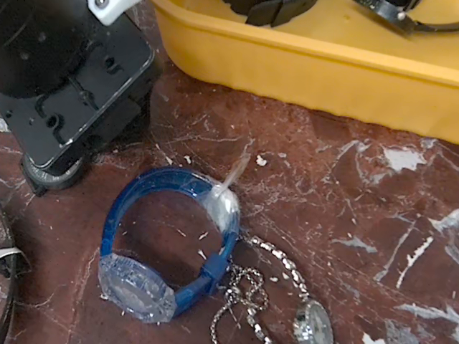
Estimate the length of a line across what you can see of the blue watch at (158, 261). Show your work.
Actual span ~ 7.9 cm
Opposite edges: (135, 316), (197, 173)
Apparent span = sqrt((197 - 135)**2 + (316 - 173)**2) = 156 px
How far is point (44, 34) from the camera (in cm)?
17.7
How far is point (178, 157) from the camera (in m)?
0.29
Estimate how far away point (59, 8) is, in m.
0.18
